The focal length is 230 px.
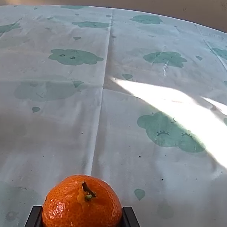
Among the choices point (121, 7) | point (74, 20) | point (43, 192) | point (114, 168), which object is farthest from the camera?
point (121, 7)

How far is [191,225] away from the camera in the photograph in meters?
0.128

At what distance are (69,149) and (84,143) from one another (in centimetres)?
1.3

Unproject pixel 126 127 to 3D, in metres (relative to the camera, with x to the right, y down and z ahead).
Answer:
(0.011, 0.011, 0.187)

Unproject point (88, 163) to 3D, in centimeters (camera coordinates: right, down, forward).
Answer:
(-1.7, 3.5, 15.4)

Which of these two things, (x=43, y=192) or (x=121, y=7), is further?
(x=121, y=7)

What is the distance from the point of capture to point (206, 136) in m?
0.193

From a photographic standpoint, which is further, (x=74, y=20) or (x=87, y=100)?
(x=74, y=20)

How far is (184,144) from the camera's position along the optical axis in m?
0.181

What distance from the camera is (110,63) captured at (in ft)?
0.882

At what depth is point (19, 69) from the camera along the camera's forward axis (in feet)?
0.786

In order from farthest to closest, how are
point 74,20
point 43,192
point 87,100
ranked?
1. point 74,20
2. point 87,100
3. point 43,192

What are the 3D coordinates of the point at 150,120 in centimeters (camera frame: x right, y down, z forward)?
(3.2, 0.5, 19.7)

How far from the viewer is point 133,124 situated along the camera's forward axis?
190 millimetres

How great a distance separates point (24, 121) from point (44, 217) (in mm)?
101

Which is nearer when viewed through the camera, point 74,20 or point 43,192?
point 43,192

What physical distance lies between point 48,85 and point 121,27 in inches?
8.46

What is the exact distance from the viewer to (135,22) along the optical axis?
410 millimetres

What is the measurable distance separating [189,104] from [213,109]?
28 mm

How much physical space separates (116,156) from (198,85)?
15.6 cm

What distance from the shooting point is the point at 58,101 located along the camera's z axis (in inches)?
7.94

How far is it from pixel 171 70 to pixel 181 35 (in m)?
0.162

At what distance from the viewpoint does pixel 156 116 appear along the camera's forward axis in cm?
20.3
